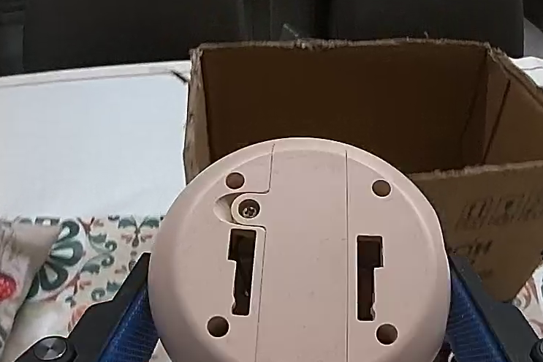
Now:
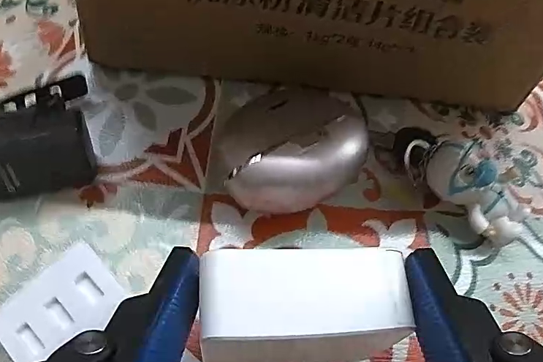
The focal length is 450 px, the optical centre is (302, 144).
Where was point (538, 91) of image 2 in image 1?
[529, 278]
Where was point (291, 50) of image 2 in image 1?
hidden
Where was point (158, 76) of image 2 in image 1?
hidden
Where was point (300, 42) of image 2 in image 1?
hidden
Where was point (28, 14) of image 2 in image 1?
hidden
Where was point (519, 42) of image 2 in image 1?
[510, 271]
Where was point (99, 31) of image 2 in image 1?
hidden
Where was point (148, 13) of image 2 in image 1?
hidden
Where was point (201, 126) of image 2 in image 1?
out of view
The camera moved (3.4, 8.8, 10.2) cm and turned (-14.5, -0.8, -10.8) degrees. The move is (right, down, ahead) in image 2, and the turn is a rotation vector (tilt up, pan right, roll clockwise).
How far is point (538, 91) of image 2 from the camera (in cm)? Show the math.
In image 1: (529, 278)
Lens distortion: too large to triangulate
Depth ≈ 25.5 cm
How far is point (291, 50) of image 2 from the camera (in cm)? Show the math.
In image 1: hidden, so can't triangulate
Depth ≈ 19.4 cm
